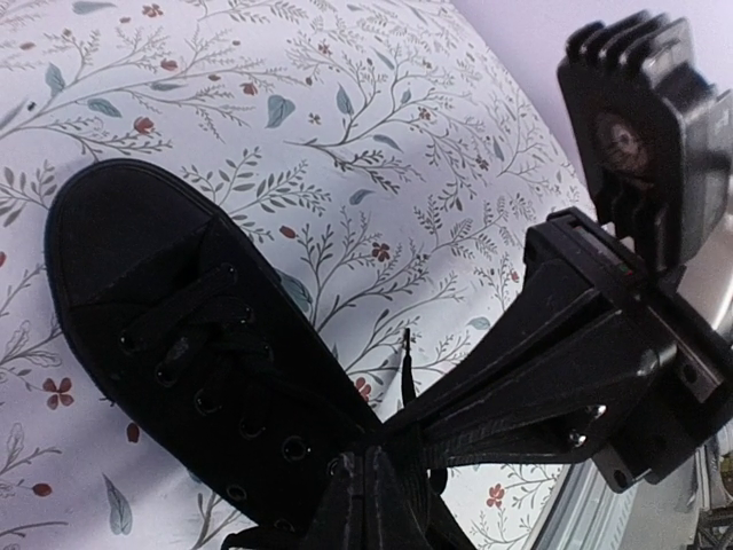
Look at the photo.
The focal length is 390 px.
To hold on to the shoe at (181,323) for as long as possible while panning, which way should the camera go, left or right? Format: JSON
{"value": "left"}

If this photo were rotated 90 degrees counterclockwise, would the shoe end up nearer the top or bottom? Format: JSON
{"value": "bottom"}

